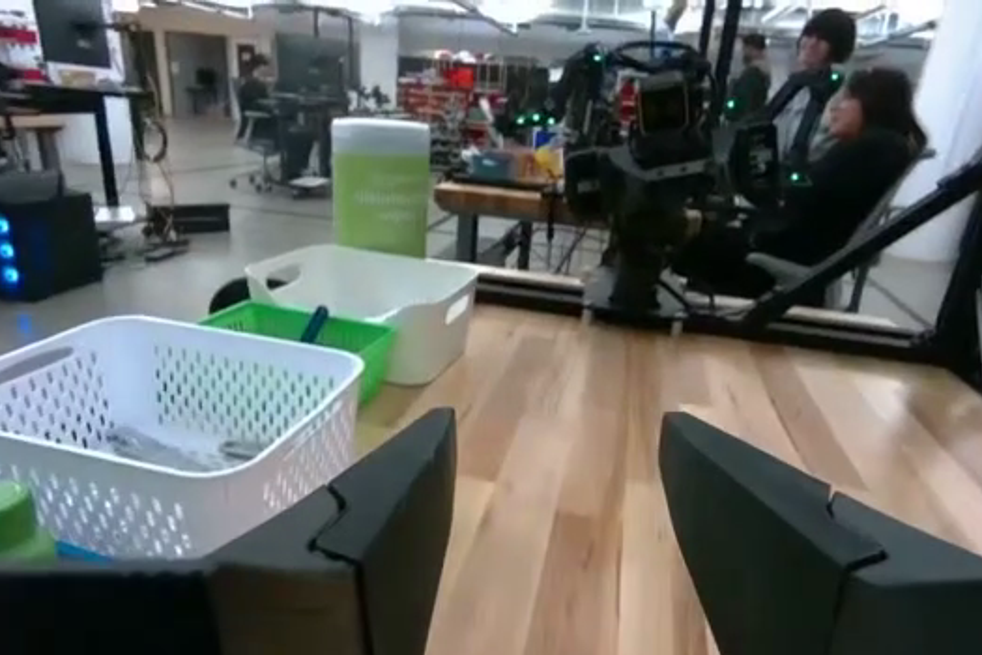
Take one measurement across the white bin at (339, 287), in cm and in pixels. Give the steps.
Actual size ≈ 19.3 cm
Edges: (253, 298), (465, 329)
Size in pixels = √((465 - 253)² + (329 - 298)²) = 214 px
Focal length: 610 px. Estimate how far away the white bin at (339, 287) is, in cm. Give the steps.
Distance = focal length · actual size / size in pixels = 610 · 19.3 / 214 = 55.0 cm
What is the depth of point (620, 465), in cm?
39.2
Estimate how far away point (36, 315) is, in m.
2.481
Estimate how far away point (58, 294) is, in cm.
274.1
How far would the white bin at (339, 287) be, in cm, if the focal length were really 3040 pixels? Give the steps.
Distance = focal length · actual size / size in pixels = 3040 · 19.3 / 214 = 274.2 cm
